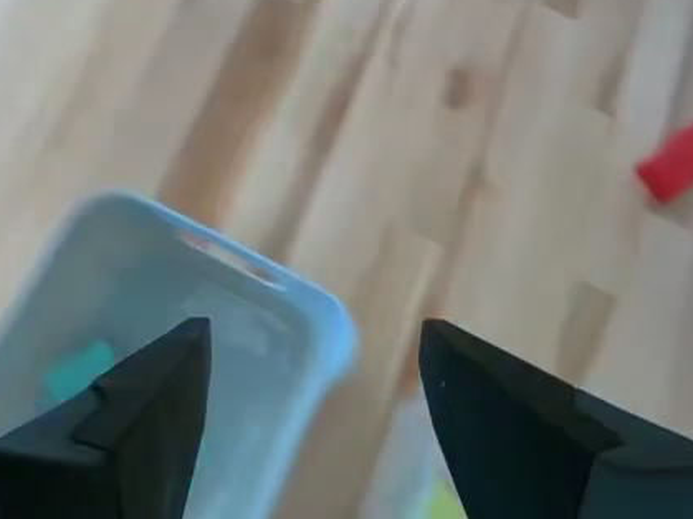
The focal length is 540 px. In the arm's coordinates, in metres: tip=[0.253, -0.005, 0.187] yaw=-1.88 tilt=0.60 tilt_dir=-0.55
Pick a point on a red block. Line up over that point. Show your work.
Red block: pixel (678, 164)
Spot straight below the gripper: (239, 367)
Error right in the image ≈ 0.295 m
Error up in the image ≈ 0.135 m
Image right, in the arm's axes = (cos(yaw), sin(yaw)) = (cos(-1.88), sin(-1.88)) = (-0.304, -0.953)
Image up, in the arm's axes = (-sin(yaw), cos(yaw)) = (0.953, -0.304)
Move = error right · image right + error up · image up = 0.295 · (-0.304, -0.953) + 0.135 · (0.953, -0.304) = (0.039, -0.322) m
Target = tip + move = (0.253, -0.005) + (0.039, -0.322) = (0.292, -0.327) m
Distance to move = √(0.039² + (-0.322)²) = 0.324 m
Lined up to begin with (within 0.02 m)? 0.324 ≥ 0.02, so no
